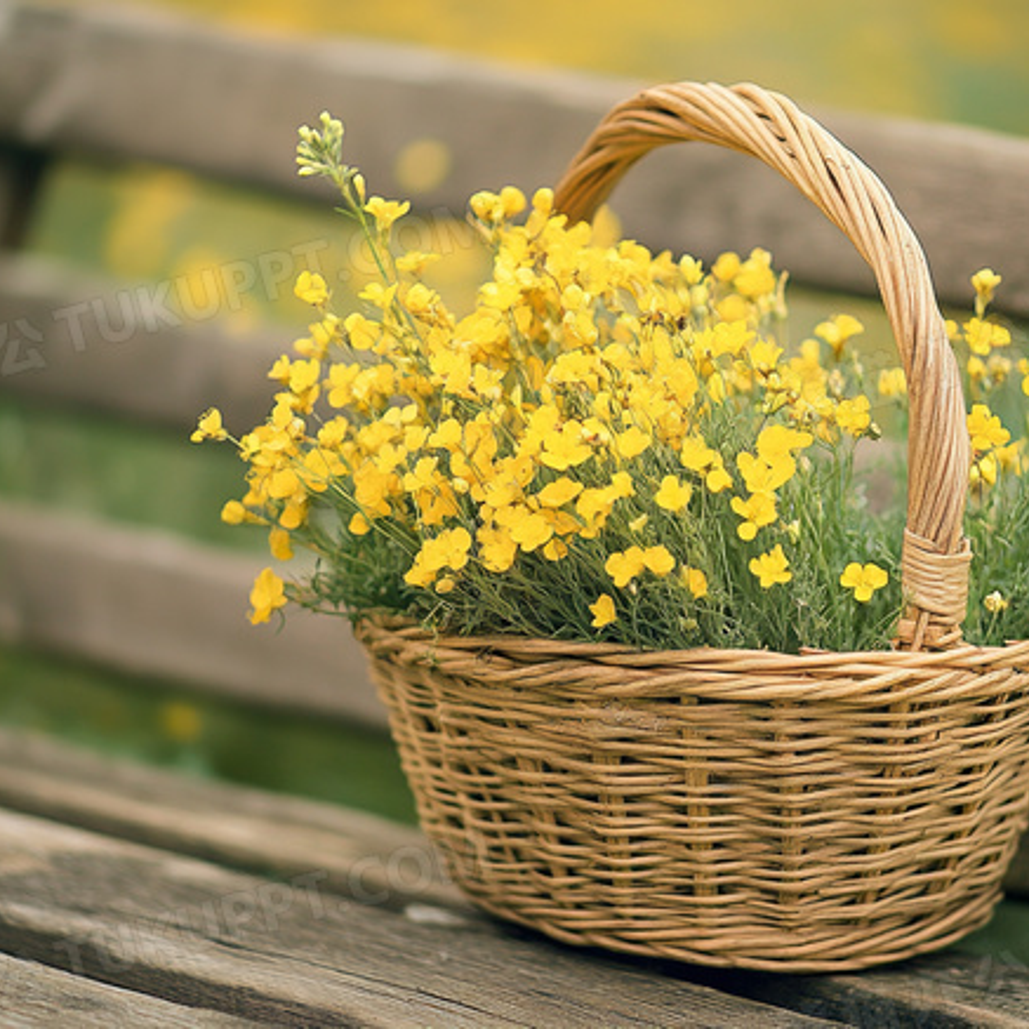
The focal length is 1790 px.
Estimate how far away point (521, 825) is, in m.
0.73
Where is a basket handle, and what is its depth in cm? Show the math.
Location: (898, 290)
Edge pixels: (691, 83), (959, 639)
Size in the image = √((959 - 691)² + (639 - 83)²) = 617 px
Physical size ≈ 23.6 cm
Depth = focal length × physical size / size in the image = 1790 × 23.6 / 617 = 68.5 cm
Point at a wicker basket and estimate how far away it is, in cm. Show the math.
Location: (747, 733)
Edge pixels: (691, 959), (853, 161)
Size in the image = √((853 - 691)² + (959 - 161)²) = 814 px
Physical size ≈ 31.9 cm
Depth = focal length × physical size / size in the image = 1790 × 31.9 / 814 = 70.1 cm
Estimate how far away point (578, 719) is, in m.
0.69
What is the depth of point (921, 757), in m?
0.68
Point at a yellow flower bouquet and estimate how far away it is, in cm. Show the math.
Location: (695, 559)
Edge pixels: (300, 283), (1027, 792)
Size in the image = √((1027 - 300)² + (792 - 283)²) = 887 px
Physical size ≈ 35.1 cm
Depth = focal length × physical size / size in the image = 1790 × 35.1 / 887 = 70.8 cm
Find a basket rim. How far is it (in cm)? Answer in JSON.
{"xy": [735, 665], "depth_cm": 66.6}
